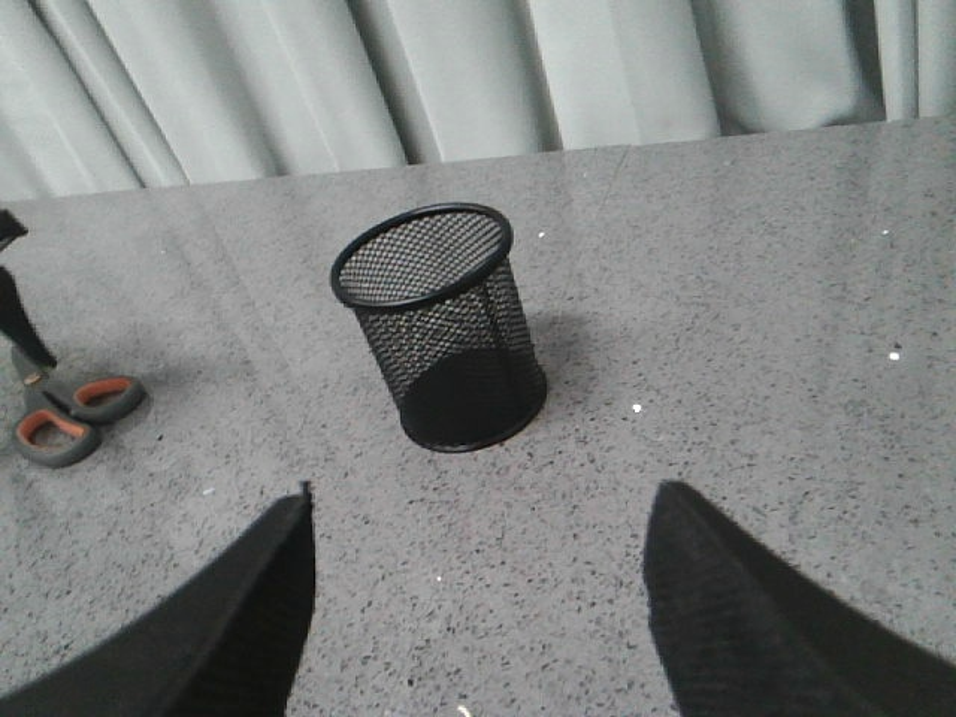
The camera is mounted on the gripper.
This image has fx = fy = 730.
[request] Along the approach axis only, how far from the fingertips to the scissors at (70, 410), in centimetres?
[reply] Something like 33.7 cm.
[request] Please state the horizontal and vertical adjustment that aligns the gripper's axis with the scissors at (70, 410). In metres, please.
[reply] In the gripper's own frame, pointing the fingers straight at the scissors at (70, 410) calls for a shift of 0.263 m to the left and 0.137 m down.
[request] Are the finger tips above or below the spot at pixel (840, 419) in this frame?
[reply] In the frame, the finger tips are below the spot at pixel (840, 419).
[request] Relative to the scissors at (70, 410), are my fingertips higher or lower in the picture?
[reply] The fingertips are lower in the picture.
